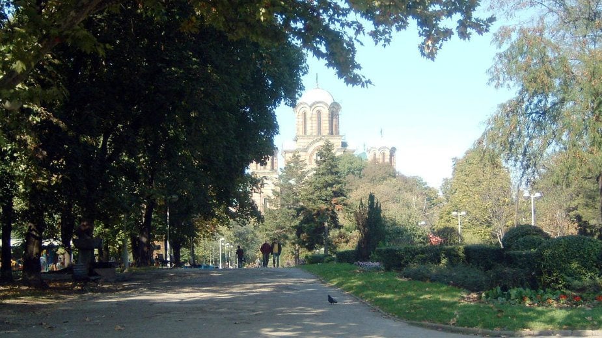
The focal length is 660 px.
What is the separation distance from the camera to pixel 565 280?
48.4 ft

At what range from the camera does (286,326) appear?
10992mm

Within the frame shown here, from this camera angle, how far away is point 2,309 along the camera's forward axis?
548 inches

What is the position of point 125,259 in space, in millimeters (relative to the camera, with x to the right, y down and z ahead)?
(-8943, 4588, 33594)

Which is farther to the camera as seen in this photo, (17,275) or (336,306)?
(17,275)

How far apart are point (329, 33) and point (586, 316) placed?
632 cm

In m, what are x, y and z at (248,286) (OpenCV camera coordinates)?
(-1.54, 3.50, 19.58)

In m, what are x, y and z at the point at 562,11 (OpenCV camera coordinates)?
(8.43, -5.08, 21.27)

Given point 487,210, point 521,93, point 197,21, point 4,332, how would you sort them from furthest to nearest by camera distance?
point 487,210
point 521,93
point 197,21
point 4,332

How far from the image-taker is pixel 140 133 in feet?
68.2

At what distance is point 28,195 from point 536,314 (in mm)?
13217

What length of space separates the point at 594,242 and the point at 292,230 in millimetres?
55865

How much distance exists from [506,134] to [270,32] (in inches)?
521

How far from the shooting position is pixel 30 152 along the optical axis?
16109 mm

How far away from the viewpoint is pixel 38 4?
49.5ft

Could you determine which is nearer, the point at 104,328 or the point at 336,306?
the point at 104,328

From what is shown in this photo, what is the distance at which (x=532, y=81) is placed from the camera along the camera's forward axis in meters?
20.8

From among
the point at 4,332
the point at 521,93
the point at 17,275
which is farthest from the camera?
the point at 17,275

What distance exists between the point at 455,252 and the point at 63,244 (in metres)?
18.0

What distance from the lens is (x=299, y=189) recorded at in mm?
75875

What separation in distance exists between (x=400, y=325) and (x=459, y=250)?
911 centimetres

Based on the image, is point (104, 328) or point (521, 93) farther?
point (521, 93)

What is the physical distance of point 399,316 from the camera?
12.1 metres
